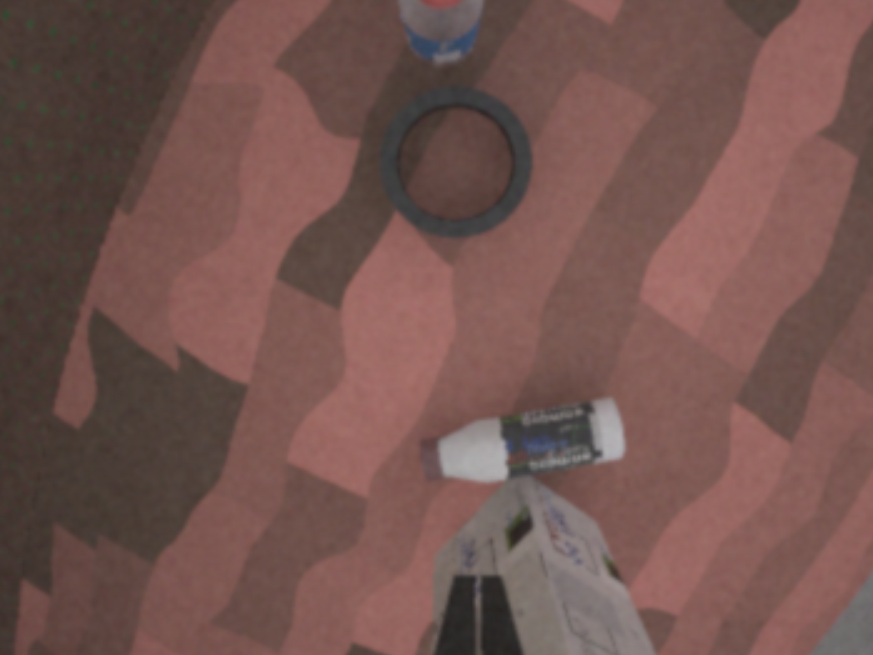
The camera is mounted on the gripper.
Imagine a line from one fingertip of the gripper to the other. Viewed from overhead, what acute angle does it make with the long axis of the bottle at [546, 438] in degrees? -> 8
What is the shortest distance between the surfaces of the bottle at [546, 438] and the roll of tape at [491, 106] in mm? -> 126
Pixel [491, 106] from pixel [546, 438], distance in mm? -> 220
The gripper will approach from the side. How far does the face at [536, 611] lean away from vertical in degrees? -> 0
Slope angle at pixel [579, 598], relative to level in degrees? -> 90
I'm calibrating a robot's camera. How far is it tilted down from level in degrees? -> 78
